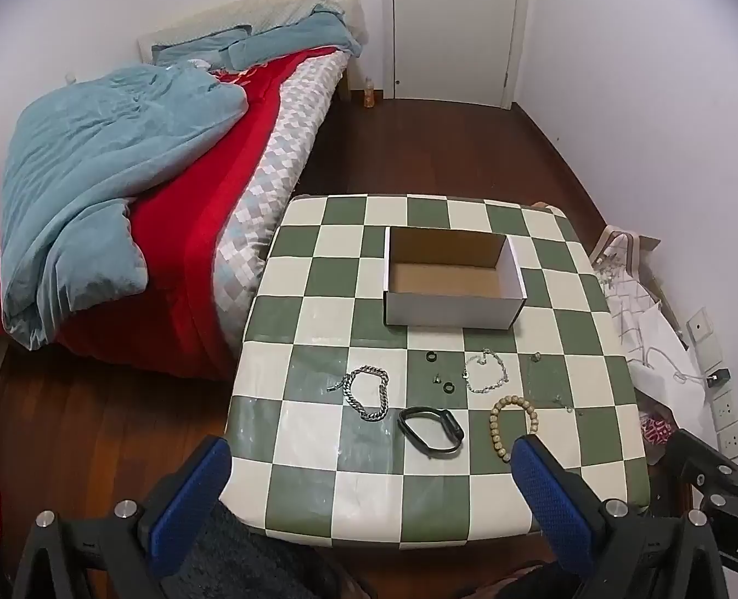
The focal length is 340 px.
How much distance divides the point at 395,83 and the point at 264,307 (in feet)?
7.23

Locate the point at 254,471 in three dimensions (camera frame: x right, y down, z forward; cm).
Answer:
(-13.4, 19.4, 33.4)

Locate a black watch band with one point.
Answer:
[432,429]

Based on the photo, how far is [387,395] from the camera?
1.274 feet

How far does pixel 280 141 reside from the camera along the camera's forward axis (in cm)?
78.0

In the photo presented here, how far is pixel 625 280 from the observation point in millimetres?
812

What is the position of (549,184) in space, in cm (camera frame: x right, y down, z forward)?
(90.3, -60.7, 146.0)

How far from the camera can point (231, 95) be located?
0.78 m

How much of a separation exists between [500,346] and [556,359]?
3.39 inches

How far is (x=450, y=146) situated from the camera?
5.389 ft

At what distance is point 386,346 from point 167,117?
0.81 metres

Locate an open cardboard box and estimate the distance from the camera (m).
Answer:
(450,276), 0.498 m

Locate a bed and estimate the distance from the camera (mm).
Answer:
(148, 197), 588 mm

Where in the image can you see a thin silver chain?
(485,371)

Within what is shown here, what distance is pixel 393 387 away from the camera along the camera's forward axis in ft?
1.30

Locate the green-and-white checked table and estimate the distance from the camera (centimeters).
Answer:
[313, 458], 34.4 centimeters

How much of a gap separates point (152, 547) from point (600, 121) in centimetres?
171.9

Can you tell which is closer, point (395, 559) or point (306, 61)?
point (395, 559)

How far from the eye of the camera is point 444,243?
481 mm

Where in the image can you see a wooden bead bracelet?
(511,418)

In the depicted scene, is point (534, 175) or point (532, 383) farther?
point (534, 175)

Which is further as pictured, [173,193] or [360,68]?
[360,68]

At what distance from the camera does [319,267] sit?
0.52 meters
